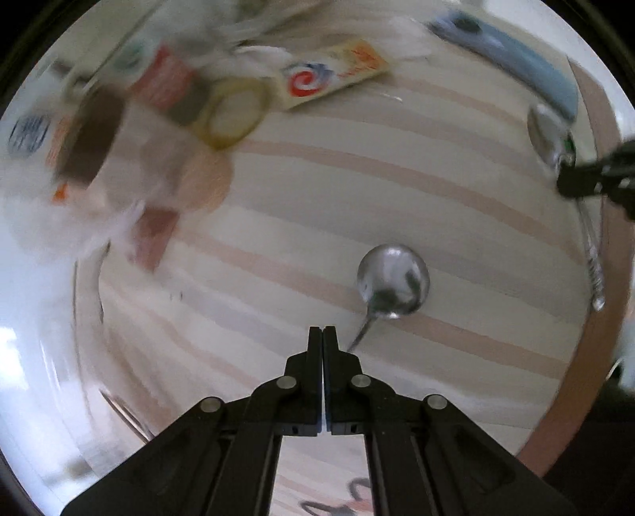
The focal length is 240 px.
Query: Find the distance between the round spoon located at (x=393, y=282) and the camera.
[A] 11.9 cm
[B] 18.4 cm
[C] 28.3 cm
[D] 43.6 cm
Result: A
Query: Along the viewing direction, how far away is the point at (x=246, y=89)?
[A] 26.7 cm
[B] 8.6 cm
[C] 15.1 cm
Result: C
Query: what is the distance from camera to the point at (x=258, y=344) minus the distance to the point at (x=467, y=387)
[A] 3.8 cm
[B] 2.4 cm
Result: A
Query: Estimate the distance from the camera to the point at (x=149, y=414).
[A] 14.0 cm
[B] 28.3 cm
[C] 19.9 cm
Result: C
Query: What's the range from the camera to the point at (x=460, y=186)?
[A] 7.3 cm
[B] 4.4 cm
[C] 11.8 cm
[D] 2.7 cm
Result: C
